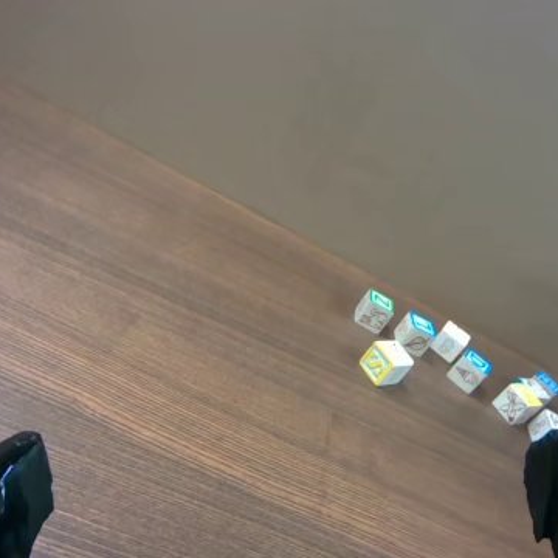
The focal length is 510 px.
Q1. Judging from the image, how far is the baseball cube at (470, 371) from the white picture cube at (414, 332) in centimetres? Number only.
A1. 7.0

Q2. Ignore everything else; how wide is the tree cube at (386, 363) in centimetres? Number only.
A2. 4.0

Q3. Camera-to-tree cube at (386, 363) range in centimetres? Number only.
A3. 44.1

